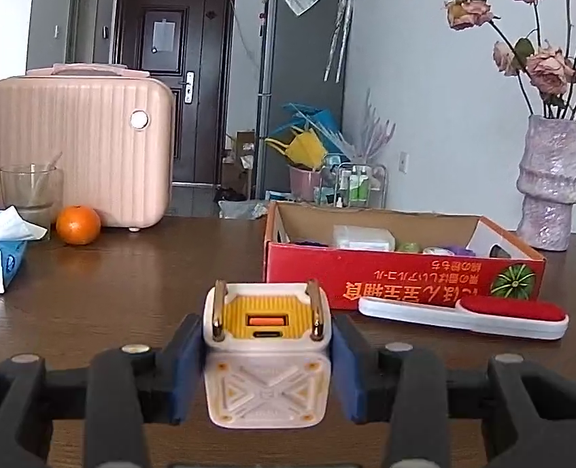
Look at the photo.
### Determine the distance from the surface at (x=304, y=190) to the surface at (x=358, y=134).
about 46 cm

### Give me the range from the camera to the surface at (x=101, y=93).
about 69 cm

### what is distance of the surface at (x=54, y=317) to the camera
about 46 cm

